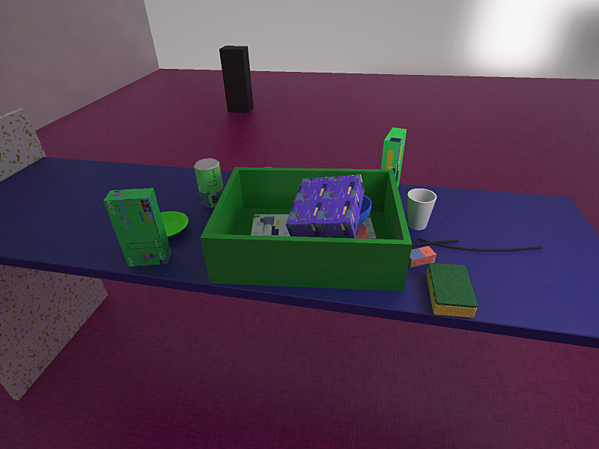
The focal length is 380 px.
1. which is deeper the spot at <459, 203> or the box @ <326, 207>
The spot at <459, 203>
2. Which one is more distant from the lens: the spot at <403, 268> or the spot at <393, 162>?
The spot at <393, 162>
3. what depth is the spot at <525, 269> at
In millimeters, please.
814 mm
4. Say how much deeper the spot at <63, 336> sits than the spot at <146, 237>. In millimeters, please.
713 mm
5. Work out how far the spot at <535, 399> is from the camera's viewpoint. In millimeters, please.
1305 mm
